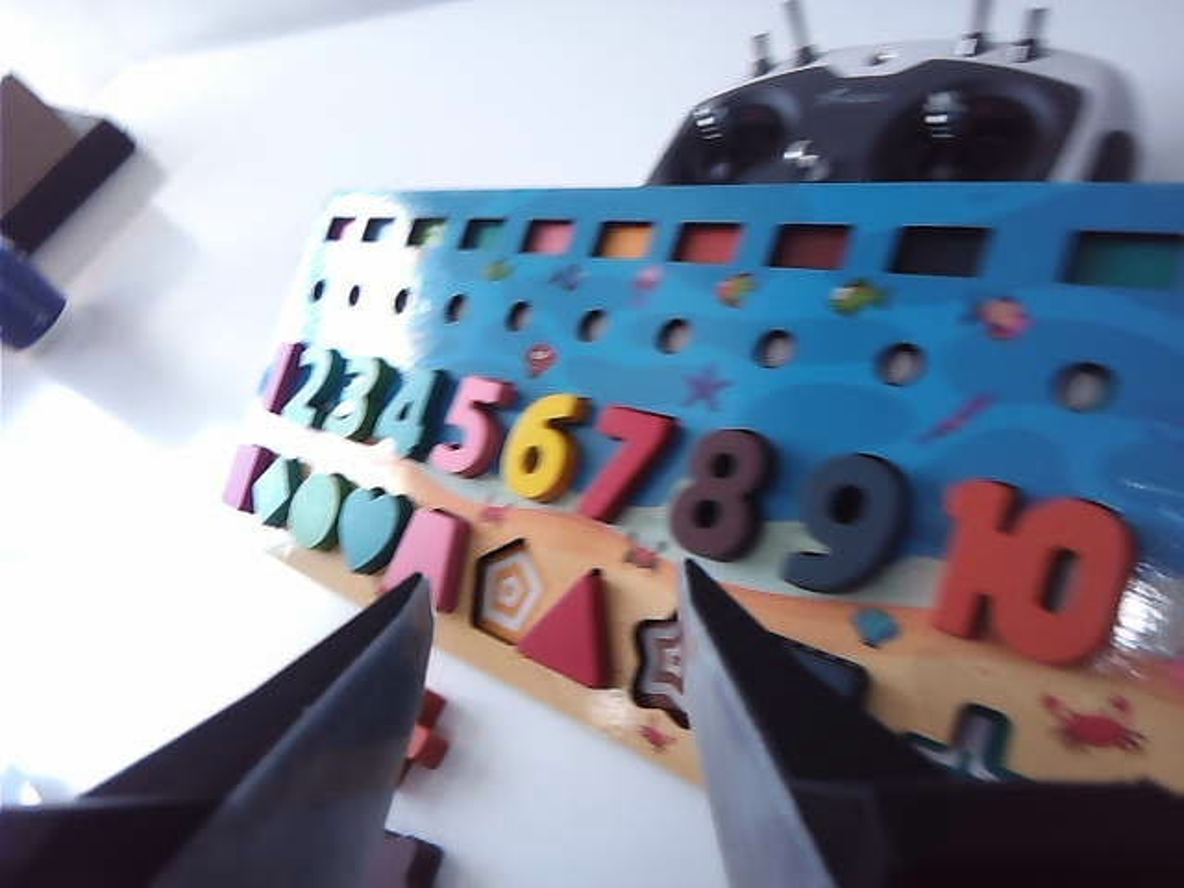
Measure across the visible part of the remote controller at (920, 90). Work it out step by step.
Physical size ≈ 14.5 cm
Edge pixels: (719, 92), (1128, 88)
Apparent size = √((1128 - 719)² + (92 - 88)²) = 409 px
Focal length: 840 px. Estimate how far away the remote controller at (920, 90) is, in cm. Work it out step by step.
Depth = focal length · physical size / apparent size = 840 · 14.5 / 409 = 29.8 cm
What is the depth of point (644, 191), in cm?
30.7
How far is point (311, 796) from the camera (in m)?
0.074
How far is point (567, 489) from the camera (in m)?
0.289
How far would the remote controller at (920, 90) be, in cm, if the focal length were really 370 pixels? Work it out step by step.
Depth = focal length · physical size / apparent size = 370 · 14.5 / 409 = 13.1 cm
